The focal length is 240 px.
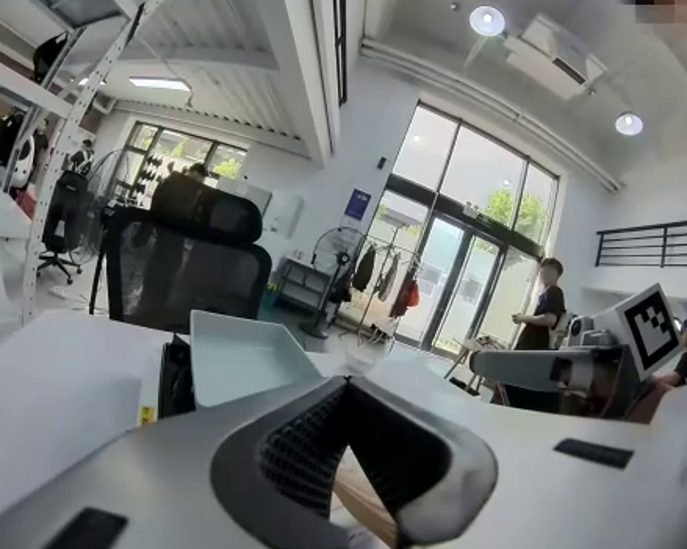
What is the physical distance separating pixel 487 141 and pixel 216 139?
5.176m

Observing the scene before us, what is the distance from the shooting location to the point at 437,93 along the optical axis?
11.225ft

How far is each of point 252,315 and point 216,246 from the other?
0.262m

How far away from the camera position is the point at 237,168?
12.294 ft

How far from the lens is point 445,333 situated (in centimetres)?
395.2

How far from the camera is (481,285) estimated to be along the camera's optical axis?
12.854ft

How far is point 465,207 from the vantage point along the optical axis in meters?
3.785

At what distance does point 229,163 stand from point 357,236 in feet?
8.828

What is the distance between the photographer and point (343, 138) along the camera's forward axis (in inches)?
139.42

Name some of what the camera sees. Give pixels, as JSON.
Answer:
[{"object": "pan", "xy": [246, 357]}]

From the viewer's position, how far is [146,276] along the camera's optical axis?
1.742ft

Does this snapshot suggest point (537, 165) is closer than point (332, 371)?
No

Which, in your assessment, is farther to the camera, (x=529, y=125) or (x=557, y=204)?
(x=557, y=204)

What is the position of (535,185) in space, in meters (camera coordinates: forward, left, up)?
(3.749, -3.904, 1.773)

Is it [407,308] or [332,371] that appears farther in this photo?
[407,308]

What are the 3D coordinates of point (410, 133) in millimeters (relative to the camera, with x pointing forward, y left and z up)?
(3694, -1192, 2515)

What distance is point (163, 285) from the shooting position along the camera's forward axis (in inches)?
22.43

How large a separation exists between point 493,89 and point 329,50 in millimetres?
3369
